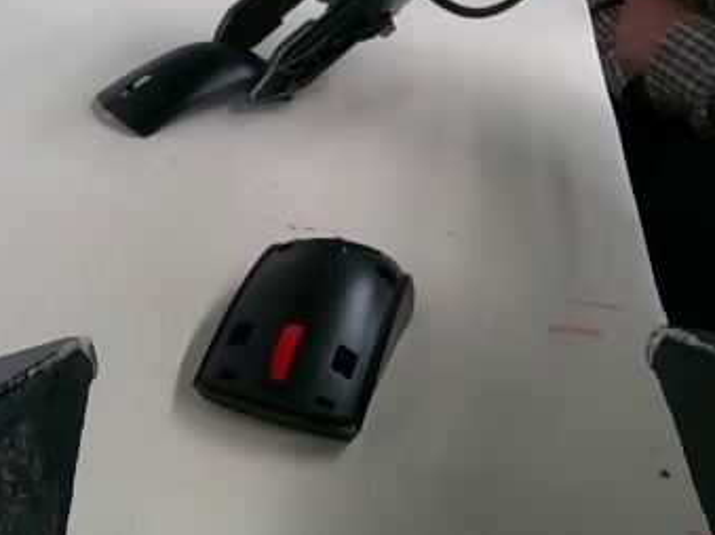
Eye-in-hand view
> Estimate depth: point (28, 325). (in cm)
~30.4 cm
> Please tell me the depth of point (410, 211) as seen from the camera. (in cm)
~39.6 cm
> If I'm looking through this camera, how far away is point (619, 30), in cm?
~84.8 cm
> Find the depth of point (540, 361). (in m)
~0.315 m
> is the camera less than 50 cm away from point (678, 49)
no
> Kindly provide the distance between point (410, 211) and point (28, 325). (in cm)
~18.1 cm
